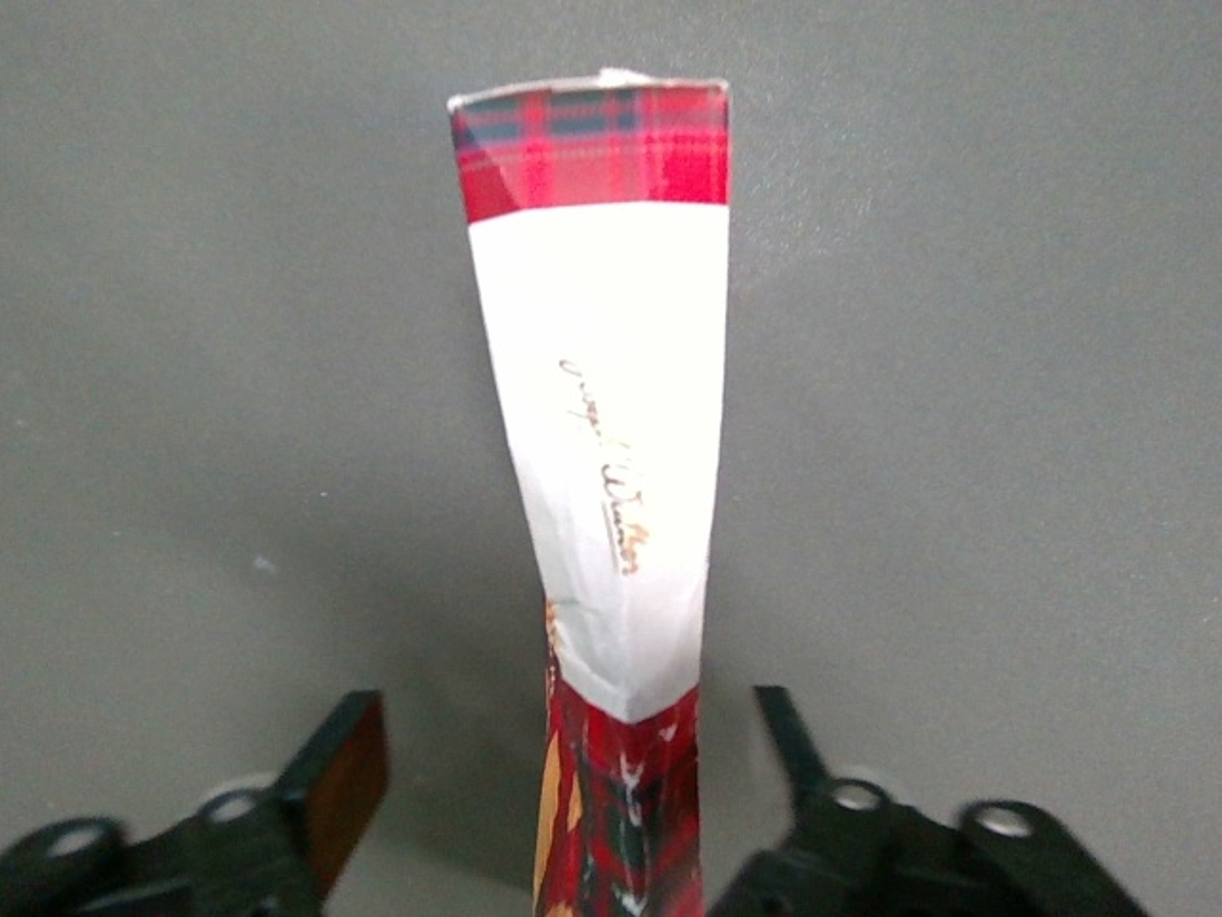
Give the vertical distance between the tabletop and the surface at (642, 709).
10.7 cm.
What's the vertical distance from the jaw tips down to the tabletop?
6.0 cm.
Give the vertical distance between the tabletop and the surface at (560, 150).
10.8 cm.
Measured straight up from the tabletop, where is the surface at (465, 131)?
10.4 cm.
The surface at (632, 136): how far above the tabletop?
10.9 cm.
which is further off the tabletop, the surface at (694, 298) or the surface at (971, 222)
The surface at (694, 298).
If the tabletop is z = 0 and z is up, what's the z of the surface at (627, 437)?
10.7 cm.
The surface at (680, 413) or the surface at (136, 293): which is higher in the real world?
The surface at (680, 413).
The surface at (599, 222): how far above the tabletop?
10.8 cm.
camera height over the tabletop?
21.3 cm.
